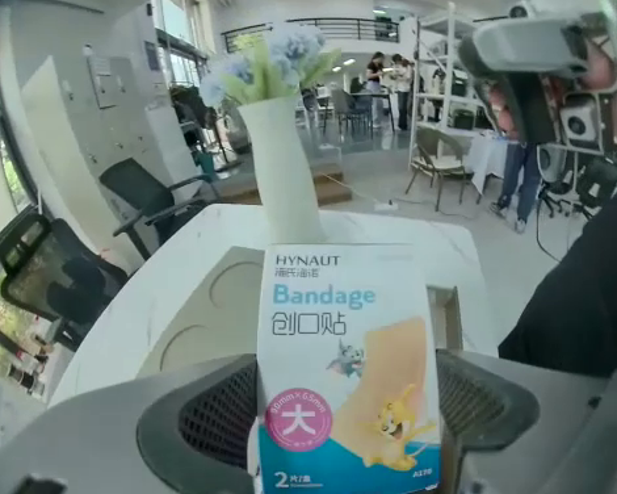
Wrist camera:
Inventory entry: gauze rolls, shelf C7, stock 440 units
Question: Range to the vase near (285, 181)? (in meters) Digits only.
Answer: 0.30

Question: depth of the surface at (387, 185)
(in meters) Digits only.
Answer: 2.15

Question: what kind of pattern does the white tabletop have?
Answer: faint marble-like veining

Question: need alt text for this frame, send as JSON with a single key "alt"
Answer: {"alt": "A gripper holds a bandage box over a white table with a vase of blue flowers, in a bright room with chairs and people in the background."}

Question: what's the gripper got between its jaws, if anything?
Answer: It's holding a box of HYNAUT bandages.

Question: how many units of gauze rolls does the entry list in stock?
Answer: The entry lists 440 units in stock.

